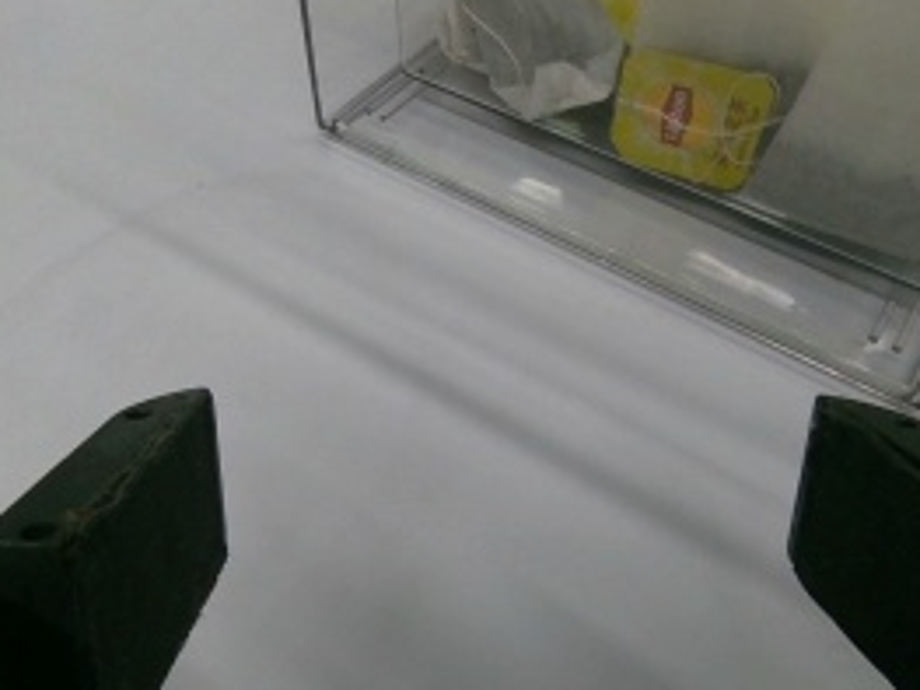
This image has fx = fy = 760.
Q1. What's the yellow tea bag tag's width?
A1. about 3.2 cm

